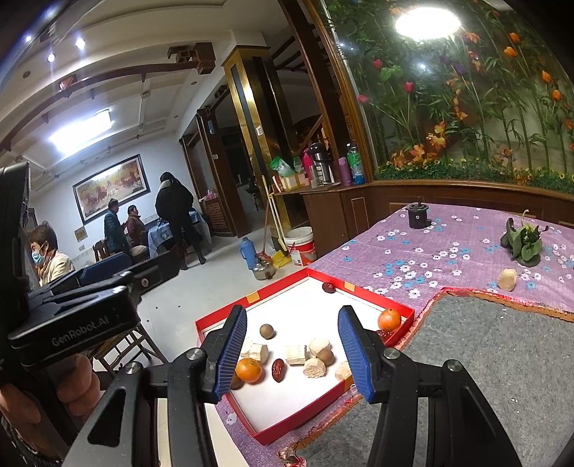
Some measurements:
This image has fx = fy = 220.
1. Camera-to-black cylinder at (418, 215) range? No need to be exact. Spell it out.
fifty-five centimetres
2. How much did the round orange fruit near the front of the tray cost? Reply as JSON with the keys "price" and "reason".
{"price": null, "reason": "The photo doesn't show what the fruit cost."}
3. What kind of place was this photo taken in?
It was taken indoors, in a large room with a long table and people in the background.
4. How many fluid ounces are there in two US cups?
16 fluid ounces
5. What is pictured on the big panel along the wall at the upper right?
It shows green plants with orange and pink flowers.
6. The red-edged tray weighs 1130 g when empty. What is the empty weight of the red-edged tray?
The red-edged tray weighs 1130 g when empty.
